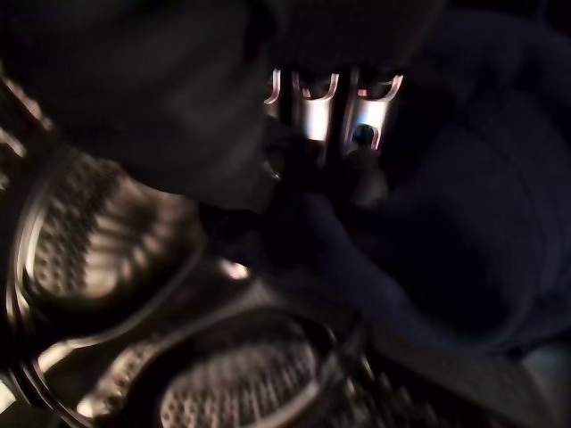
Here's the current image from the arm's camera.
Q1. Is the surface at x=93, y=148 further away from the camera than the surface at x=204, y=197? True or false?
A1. false

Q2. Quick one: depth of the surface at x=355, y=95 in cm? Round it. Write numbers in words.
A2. eight centimetres

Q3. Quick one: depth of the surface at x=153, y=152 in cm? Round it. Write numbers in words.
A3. seven centimetres

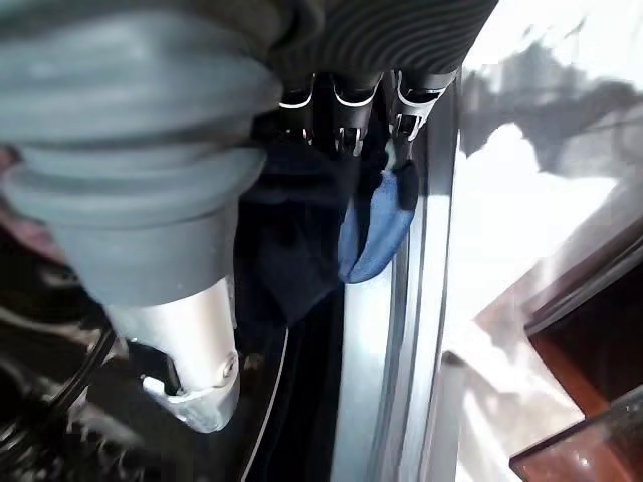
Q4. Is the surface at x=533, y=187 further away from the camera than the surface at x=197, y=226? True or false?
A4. true

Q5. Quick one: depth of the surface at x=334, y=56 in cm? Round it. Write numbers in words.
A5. seven centimetres

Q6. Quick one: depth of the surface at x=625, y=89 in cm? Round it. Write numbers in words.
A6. thirty-five centimetres

